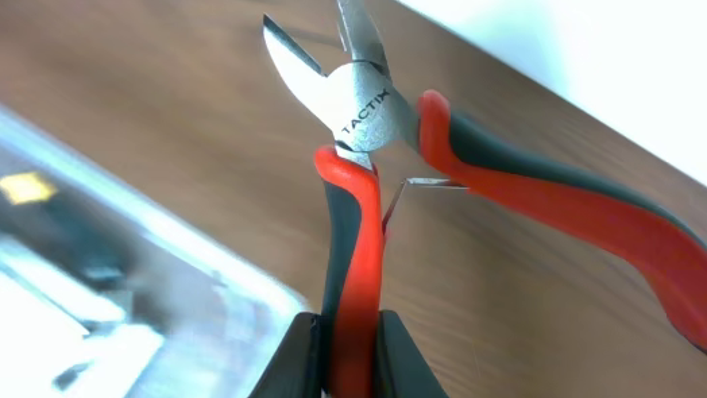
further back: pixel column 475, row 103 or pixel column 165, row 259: pixel column 475, row 103
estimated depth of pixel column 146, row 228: 31.0 cm
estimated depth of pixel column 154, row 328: 30.1 cm
